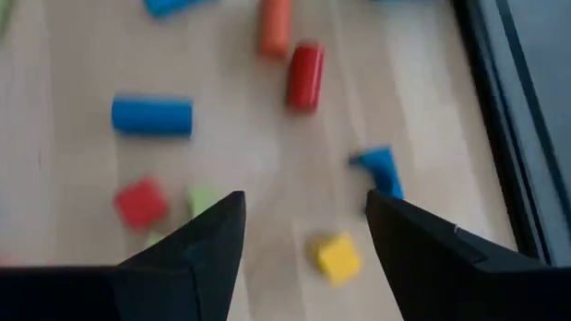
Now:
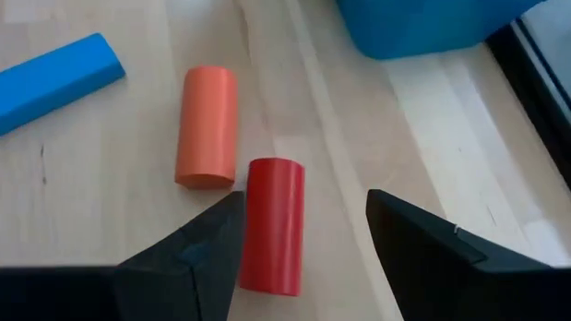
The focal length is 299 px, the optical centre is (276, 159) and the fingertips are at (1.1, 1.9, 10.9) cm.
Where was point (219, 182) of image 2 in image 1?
[279, 52]
